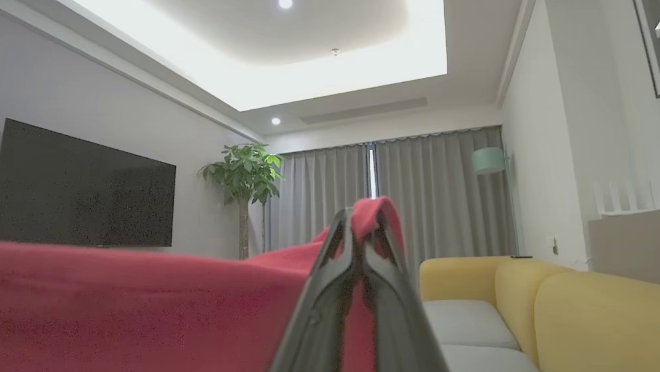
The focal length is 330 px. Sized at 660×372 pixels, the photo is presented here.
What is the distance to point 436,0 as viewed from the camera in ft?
7.166

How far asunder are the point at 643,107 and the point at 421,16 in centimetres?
162.1

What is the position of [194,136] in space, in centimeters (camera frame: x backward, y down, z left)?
(-335.4, -48.8, 132.9)

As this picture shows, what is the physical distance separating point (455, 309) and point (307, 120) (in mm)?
2694

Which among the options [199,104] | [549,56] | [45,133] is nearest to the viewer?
[549,56]

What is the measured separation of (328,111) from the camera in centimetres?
371.6

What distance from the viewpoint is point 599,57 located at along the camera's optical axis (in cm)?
152.9

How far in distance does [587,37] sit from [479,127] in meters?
1.870

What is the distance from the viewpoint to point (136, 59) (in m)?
2.752

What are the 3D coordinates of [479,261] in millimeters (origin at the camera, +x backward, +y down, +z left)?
(-2544, 609, -1205)

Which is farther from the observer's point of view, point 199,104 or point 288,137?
point 288,137

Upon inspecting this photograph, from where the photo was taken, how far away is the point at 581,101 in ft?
5.047

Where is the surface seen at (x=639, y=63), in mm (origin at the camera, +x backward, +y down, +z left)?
(-1296, -536, -1344)

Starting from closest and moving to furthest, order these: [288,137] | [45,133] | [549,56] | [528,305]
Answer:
[528,305] → [549,56] → [45,133] → [288,137]

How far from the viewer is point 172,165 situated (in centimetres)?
294.9

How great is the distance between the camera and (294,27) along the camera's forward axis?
103.08 inches

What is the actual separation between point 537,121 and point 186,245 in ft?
9.799

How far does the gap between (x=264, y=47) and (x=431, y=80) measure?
5.050 ft

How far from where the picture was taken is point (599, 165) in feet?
4.790

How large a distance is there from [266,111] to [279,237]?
1523 millimetres

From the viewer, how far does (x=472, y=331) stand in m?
1.593

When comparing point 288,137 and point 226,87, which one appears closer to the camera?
point 226,87

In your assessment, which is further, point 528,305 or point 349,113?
point 349,113
